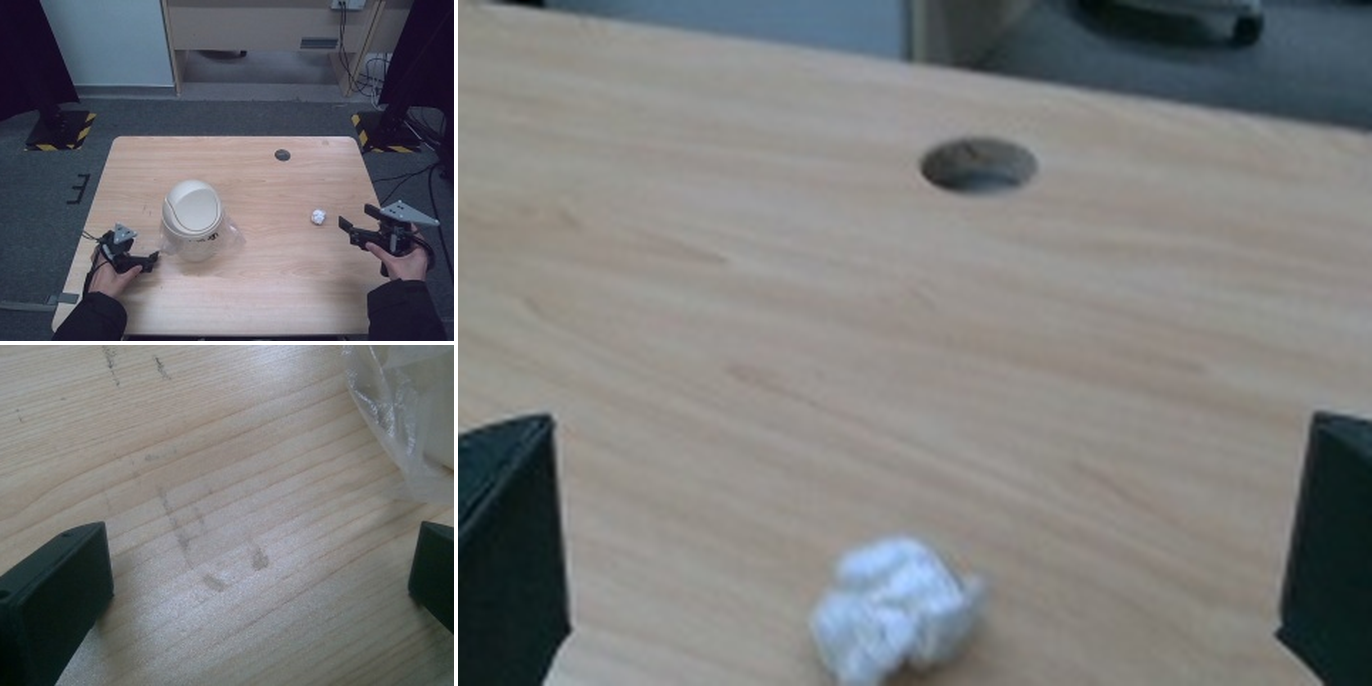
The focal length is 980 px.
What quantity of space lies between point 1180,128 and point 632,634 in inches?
13.10

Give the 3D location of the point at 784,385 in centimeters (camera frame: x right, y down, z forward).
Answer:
(-4.4, 1.4, 32.4)

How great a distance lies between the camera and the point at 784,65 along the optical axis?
52.5 cm

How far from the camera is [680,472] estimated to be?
0.294 m

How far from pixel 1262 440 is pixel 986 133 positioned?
0.700 feet

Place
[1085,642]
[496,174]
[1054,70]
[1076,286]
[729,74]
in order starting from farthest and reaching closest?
[1054,70] → [729,74] → [496,174] → [1076,286] → [1085,642]

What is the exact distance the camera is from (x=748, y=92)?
500mm

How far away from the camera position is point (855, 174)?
433 mm

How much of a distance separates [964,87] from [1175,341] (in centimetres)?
21.0

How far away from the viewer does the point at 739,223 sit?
15.84 inches

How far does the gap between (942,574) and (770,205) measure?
226 millimetres

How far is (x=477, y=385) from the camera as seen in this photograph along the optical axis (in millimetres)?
325

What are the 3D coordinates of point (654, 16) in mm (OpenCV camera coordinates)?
(-492, -610, 1839)

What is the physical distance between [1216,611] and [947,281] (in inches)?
6.31

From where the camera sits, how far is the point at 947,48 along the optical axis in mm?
1779

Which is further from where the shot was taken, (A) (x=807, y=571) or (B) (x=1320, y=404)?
(B) (x=1320, y=404)

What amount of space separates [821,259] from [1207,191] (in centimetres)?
16.3

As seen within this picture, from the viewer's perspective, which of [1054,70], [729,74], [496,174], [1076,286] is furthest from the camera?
[1054,70]

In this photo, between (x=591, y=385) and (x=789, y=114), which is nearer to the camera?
(x=591, y=385)

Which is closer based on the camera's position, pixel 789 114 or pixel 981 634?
pixel 981 634

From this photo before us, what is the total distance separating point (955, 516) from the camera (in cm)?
28.0

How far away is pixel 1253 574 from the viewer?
0.265 meters

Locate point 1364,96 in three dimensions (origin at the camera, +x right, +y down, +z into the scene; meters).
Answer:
(0.784, -0.427, 1.801)
